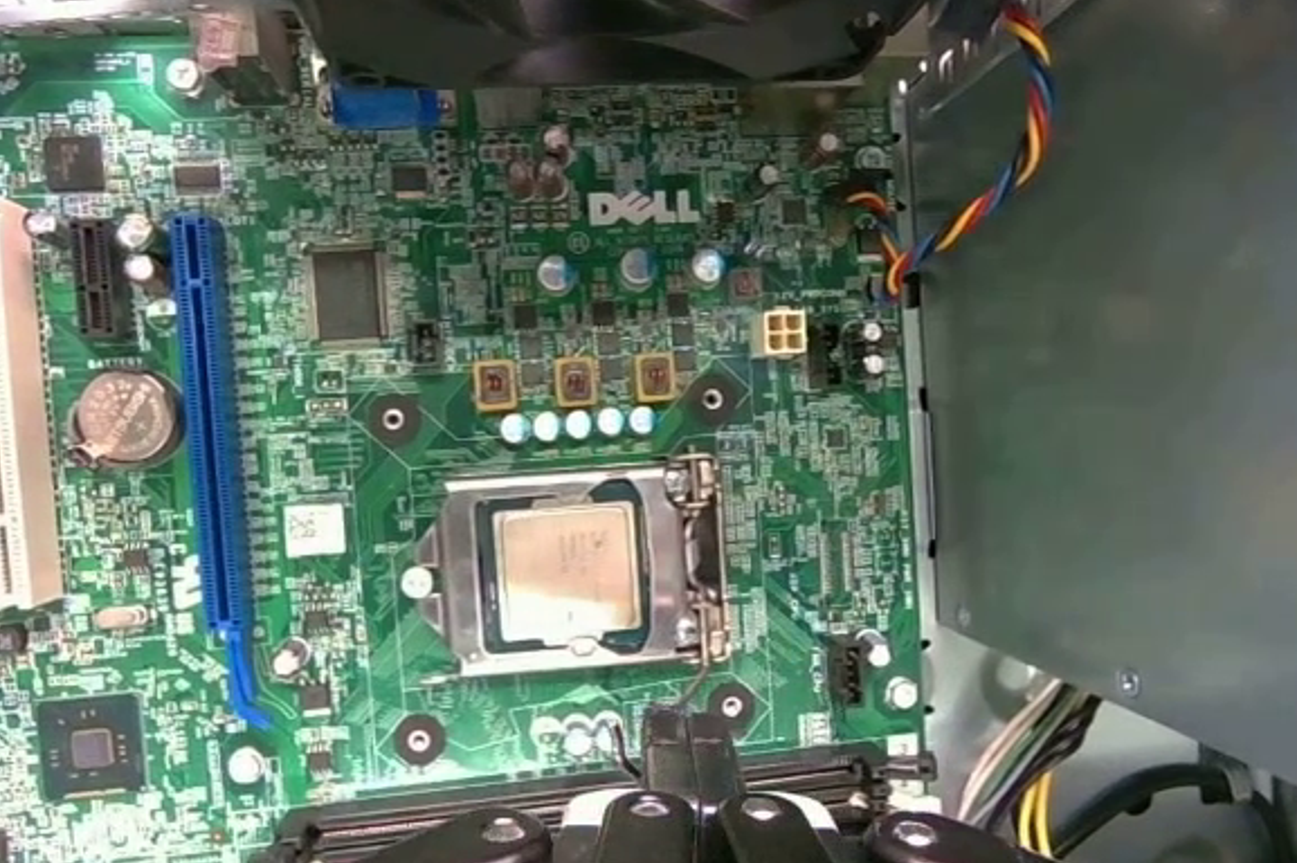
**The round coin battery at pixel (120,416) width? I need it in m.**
0.024 meters

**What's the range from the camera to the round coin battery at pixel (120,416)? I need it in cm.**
19.3 centimeters

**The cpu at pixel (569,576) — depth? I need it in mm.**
207 millimeters

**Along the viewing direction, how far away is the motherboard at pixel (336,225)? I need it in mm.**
204 millimeters

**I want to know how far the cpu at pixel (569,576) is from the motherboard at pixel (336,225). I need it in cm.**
9.7 centimeters

